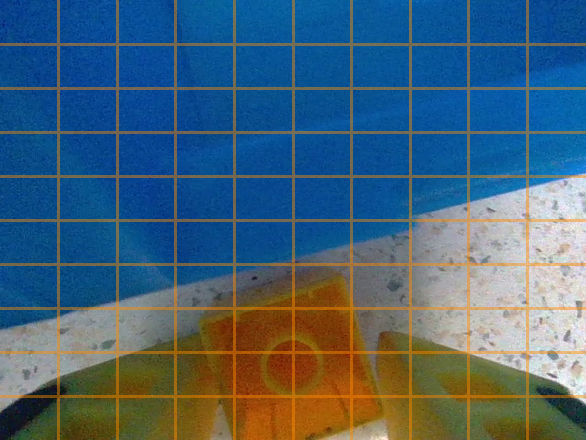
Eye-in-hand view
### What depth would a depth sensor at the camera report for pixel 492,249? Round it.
Roughly 4 in.

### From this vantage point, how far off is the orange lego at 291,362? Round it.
Roughly 3 in.

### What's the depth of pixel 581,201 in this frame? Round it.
Roughly 4 in.

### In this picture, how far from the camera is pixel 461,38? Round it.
Roughly 4 in.

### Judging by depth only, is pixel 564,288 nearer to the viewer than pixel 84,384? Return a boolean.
False

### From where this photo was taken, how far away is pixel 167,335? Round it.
Roughly 4 in.

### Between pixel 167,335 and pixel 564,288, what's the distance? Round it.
Roughly 4 in.

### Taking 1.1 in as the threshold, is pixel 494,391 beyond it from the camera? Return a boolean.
True

